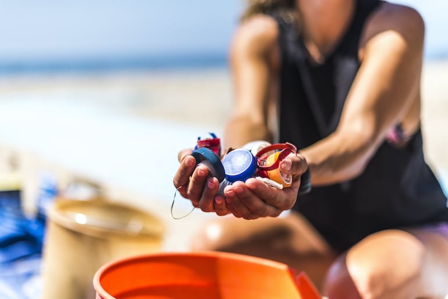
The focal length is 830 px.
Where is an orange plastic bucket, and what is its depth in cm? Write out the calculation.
Position in the image: (199, 278)
Endpoints: (95, 276), (311, 283)
Apparent span = √((311 − 95)² + (283 − 276)²) = 216 px
Real span ≈ 27.2 cm
Distance from the camera = focal length × real span ÷ apparent span = 830 × 27.2 ÷ 216 = 104.5 cm
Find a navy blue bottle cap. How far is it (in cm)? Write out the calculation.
Position in the image: (210, 162)
Endpoints: (196, 148), (224, 177)
Apparent span = √((224 − 196)² + (177 − 148)²) = 40 px
Real span ≈ 4.0 cm
Distance from the camera = focal length × real span ÷ apparent span = 830 × 4.0 ÷ 40 = 83.0 cm
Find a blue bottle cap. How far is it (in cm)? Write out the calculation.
Position in the image: (239, 165)
Endpoints: (226, 175), (252, 155)
Apparent span = √((252 − 226)² + (175 − 155)²) = 33 px
Real span ≈ 3.5 cm
Distance from the camera = focal length × real span ÷ apparent span = 830 × 3.5 ÷ 33 = 88.0 cm
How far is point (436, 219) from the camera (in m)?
1.269
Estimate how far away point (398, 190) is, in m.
1.260
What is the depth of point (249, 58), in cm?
132.8
